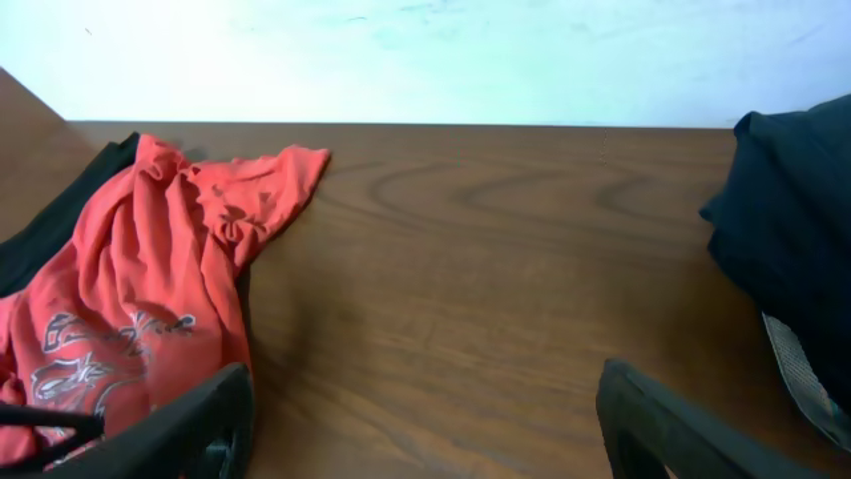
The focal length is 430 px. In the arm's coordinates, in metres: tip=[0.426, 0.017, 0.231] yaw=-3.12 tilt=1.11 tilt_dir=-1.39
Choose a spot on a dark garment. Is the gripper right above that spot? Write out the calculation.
Dark garment: at (785, 226)
Spot straight below the gripper: below the picture
Gap right in the picture ≈ 0.171 m
Gap up in the picture ≈ 0.129 m
Picture right, in the arm's axes = (cos(yaw), sin(yaw)) = (cos(-3.12), sin(-3.12)) = (-1.000, -0.022)
Picture up, in the arm's axes = (-sin(yaw), cos(yaw)) = (0.022, -1.000)
Move = gap right × picture right + gap up × picture up = 0.171 × (-1.000, -0.022) + 0.129 × (0.022, -1.000) = (-0.168, -0.133) m
New position = tip + move = (0.426, 0.017) + (-0.168, -0.133) = (0.258, -0.116) m
Distance to move = √((-0.168)² + (-0.133)²) = 0.214 m
Lined up (within 0.02 m)? 0.214 ≥ 0.02, so no
